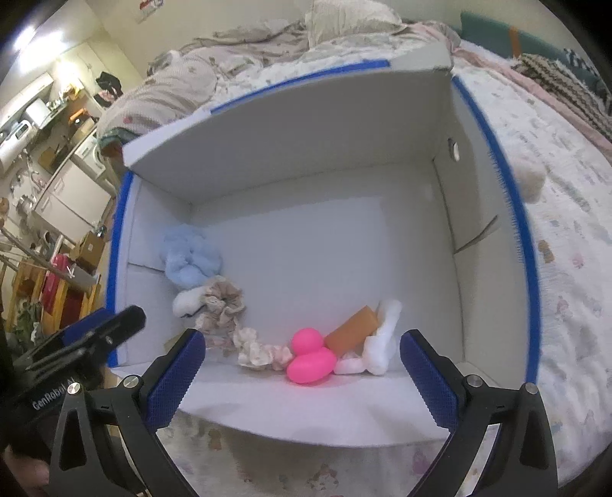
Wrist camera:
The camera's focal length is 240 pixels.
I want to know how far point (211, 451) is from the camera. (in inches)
7.6 in
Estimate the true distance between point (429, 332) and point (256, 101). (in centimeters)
24.7 cm
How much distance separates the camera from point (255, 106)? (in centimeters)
15.5 cm
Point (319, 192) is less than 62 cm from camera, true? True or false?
true
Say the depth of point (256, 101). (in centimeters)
15.0 cm
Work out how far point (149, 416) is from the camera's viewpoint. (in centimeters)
5.2 cm
